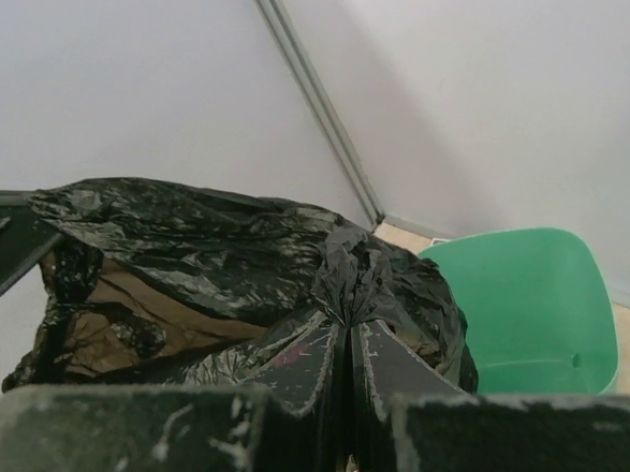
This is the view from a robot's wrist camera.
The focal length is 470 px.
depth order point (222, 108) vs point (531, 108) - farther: Point (222, 108).
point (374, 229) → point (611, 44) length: 65.1cm.
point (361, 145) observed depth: 90.9cm.
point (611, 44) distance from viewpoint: 44.1cm.
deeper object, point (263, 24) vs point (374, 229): Point (374, 229).
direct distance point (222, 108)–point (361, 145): 27.9cm.
